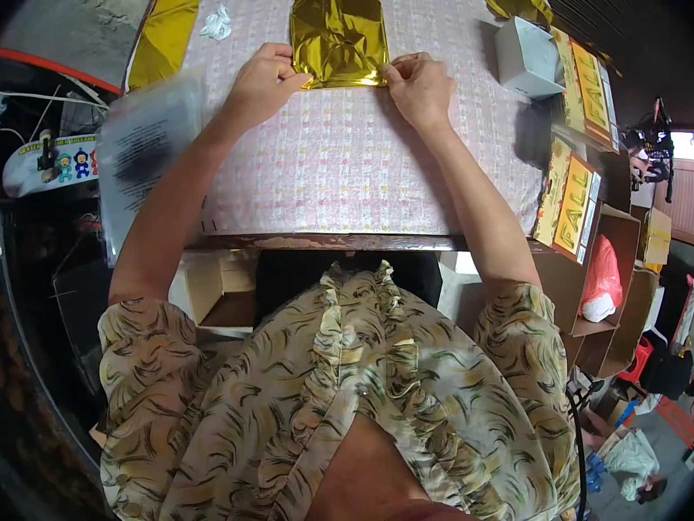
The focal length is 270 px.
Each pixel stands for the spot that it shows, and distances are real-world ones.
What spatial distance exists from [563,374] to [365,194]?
1.107ft

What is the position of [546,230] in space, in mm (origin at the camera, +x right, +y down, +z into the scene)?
(339, -51, 358)

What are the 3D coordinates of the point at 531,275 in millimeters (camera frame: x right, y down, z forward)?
(223, 18, 268)

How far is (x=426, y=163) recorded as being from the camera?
347mm

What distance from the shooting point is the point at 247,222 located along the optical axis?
347 mm

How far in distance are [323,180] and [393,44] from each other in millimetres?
247

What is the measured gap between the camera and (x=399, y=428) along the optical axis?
6.95 inches

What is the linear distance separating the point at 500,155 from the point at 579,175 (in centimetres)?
19.6

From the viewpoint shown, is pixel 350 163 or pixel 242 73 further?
pixel 350 163

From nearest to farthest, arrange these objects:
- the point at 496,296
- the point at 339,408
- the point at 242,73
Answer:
the point at 339,408 → the point at 242,73 → the point at 496,296

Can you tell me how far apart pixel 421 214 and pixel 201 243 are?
0.307 m

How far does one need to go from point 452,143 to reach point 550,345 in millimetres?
252

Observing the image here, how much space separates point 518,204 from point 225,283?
1.062m

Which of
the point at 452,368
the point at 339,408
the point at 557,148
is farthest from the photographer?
the point at 557,148

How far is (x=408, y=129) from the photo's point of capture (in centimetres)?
33.7

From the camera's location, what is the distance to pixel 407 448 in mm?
161

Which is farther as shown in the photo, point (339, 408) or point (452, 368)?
point (452, 368)

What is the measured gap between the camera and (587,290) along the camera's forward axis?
26.96 inches

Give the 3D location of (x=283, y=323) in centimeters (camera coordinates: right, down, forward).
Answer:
(-6.4, 6.3, 25.9)

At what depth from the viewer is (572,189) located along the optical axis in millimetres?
343

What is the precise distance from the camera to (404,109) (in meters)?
0.283

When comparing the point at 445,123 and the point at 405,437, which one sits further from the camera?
the point at 445,123

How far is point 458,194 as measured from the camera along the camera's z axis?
0.983ft
